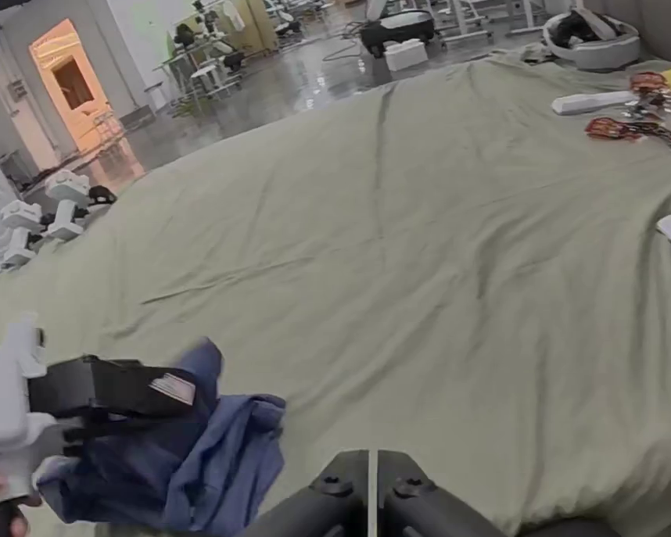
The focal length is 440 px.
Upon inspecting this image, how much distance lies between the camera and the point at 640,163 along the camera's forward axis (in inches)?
18.43

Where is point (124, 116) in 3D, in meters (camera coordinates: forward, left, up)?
(6.555, 3.485, 2.483)

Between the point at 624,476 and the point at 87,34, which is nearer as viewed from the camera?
the point at 624,476

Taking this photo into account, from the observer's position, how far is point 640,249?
36.2 cm

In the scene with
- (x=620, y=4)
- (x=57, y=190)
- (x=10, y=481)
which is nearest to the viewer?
(x=10, y=481)

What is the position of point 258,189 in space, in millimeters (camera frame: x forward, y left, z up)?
(815, 144, 147)

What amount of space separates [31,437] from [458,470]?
0.907 feet

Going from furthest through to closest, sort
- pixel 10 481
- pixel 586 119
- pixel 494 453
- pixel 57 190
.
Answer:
pixel 57 190, pixel 586 119, pixel 494 453, pixel 10 481

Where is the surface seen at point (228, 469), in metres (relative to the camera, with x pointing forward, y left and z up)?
(0.308, 0.082, -0.150)

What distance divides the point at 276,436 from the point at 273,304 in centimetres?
18.2

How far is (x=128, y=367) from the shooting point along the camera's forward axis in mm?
261

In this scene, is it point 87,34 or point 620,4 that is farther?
point 87,34

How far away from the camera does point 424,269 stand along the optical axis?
0.46 meters

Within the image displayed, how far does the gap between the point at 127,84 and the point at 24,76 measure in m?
2.11

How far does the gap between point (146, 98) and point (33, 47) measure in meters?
2.44

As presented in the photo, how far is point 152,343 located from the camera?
52.4 centimetres

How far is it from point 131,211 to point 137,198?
0.345 feet

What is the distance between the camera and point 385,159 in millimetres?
724

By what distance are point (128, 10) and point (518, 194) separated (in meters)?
7.50

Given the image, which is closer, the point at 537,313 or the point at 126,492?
the point at 126,492

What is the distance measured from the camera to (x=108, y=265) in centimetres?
80.3

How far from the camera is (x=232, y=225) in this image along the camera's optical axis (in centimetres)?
72.0

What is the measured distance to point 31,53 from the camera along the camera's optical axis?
5.88m
